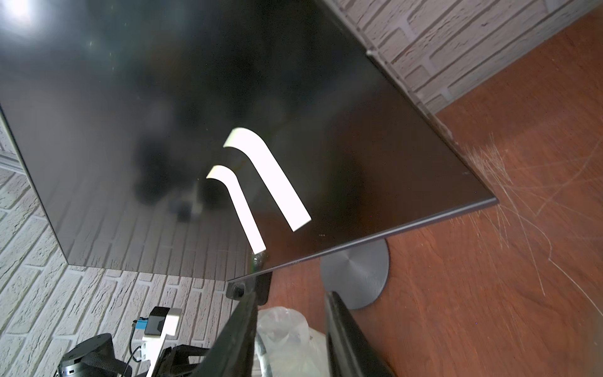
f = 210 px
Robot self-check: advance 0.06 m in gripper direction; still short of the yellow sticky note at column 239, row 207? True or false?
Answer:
true
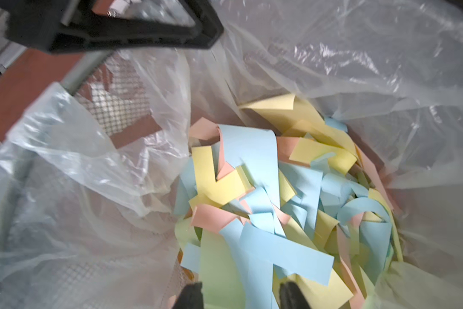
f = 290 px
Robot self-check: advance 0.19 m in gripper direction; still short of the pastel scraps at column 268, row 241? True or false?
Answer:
false
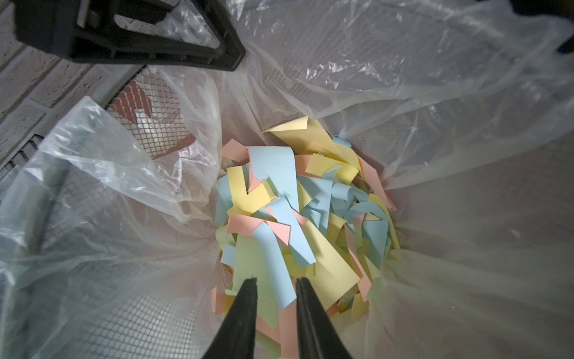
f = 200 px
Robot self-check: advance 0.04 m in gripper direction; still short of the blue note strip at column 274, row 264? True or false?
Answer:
true
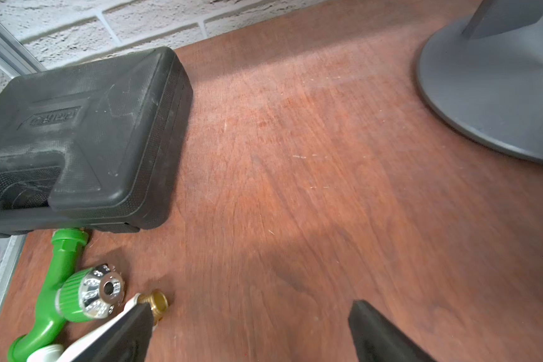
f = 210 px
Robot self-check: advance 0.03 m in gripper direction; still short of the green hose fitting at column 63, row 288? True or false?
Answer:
true
